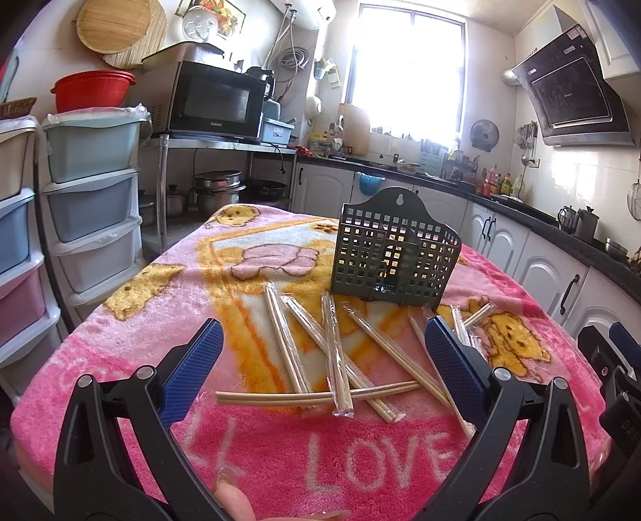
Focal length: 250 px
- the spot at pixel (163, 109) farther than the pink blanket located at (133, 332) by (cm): 38
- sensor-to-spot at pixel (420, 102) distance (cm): 183
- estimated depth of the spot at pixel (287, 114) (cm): 178
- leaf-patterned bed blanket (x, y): Not found.
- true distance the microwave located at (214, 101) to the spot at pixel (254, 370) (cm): 87
